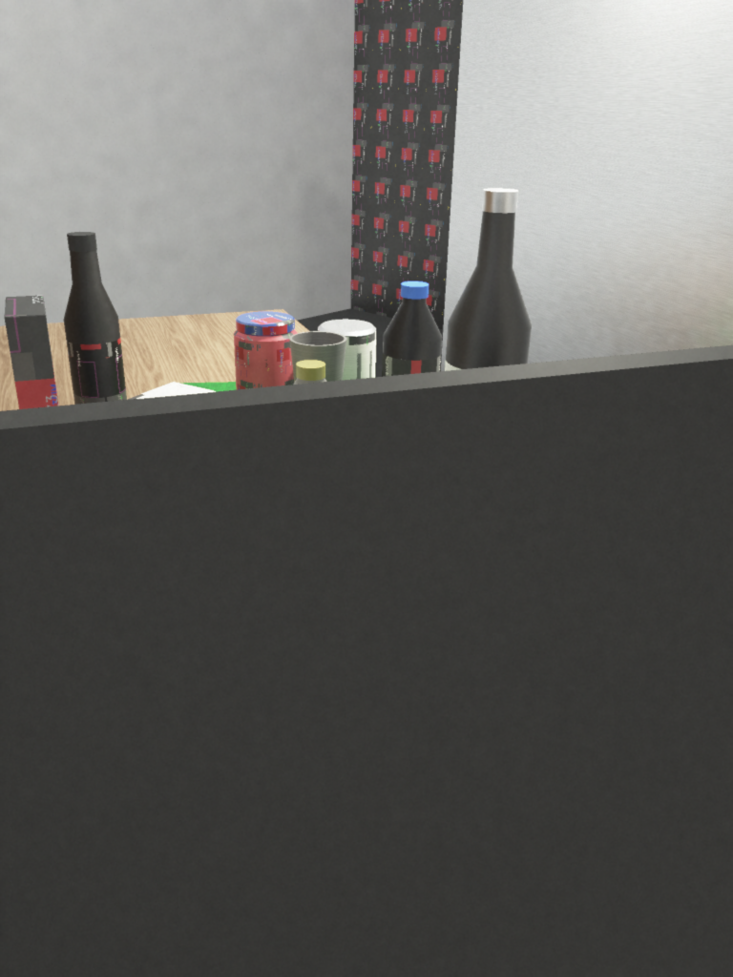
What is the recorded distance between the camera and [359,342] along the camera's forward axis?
102.8cm

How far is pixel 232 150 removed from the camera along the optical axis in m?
3.873

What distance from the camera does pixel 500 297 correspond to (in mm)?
725

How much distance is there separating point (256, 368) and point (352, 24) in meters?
3.813

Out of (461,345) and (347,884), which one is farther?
(461,345)

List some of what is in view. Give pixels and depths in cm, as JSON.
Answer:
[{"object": "bottle", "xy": [92, 328], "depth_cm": 92.4}]

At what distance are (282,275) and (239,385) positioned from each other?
11.188 ft

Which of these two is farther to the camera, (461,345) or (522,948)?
(461,345)

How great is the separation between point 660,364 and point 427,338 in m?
0.537

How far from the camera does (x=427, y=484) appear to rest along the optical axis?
0.361 metres

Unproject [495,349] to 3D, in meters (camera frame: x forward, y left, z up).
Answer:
(0.732, -0.114, 0.122)

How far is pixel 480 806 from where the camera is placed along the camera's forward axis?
0.460 m

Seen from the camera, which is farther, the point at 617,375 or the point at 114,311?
the point at 114,311

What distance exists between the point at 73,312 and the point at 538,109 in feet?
2.755

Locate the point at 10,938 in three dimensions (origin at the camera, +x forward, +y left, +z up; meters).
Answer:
(0.382, 0.164, -0.207)

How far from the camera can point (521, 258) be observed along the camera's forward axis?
1441mm

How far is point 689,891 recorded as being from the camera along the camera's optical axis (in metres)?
0.574

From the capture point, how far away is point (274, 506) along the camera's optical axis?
339mm
